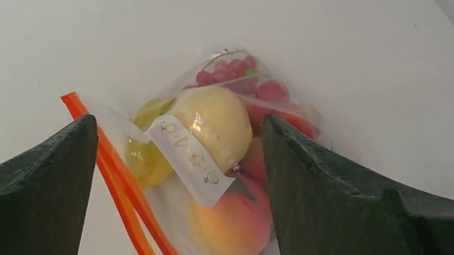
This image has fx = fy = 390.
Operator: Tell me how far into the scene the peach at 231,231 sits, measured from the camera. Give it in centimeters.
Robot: 31.3 cm
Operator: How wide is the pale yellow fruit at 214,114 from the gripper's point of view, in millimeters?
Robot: 72 mm
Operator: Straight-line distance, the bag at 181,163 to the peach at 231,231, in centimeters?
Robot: 7.5 cm
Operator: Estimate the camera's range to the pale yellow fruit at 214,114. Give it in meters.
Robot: 0.317 m
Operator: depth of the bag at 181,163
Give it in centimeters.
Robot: 29.4 cm
